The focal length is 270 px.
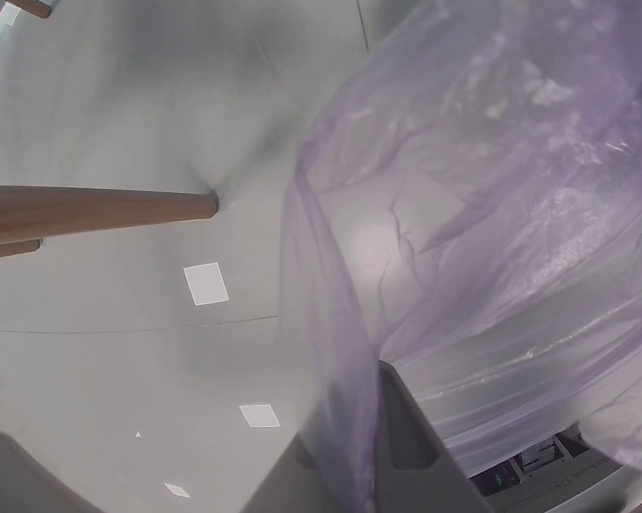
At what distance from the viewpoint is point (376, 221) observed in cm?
25.3

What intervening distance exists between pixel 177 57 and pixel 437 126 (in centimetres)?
32.6

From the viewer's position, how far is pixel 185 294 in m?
0.342

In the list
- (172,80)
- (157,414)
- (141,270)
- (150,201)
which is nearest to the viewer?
(150,201)

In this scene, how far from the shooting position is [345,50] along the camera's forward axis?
0.812 feet

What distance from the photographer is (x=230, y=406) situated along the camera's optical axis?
0.391 meters

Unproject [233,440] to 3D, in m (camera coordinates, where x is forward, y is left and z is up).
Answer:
(0.415, 0.160, -0.323)

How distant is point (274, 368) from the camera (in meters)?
0.361

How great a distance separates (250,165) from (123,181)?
0.189m

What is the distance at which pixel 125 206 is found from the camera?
0.546ft

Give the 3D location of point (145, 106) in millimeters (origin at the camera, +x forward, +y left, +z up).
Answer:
(282, 235, 185)

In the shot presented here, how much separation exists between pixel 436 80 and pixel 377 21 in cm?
11.4

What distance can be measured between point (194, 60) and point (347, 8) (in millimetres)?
197

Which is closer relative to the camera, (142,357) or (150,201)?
(150,201)

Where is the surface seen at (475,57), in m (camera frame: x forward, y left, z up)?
(0.200, -0.156, 0.207)

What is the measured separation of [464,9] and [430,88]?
0.389 ft

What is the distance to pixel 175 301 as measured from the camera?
34.7 cm

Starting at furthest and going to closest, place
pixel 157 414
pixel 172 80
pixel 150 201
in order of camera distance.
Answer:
pixel 157 414 > pixel 172 80 > pixel 150 201

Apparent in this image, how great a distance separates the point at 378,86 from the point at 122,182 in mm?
343

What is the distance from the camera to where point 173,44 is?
10.16 inches

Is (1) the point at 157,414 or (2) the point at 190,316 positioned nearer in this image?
(2) the point at 190,316

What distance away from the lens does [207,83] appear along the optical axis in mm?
270

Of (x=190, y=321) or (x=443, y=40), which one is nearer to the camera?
(x=443, y=40)
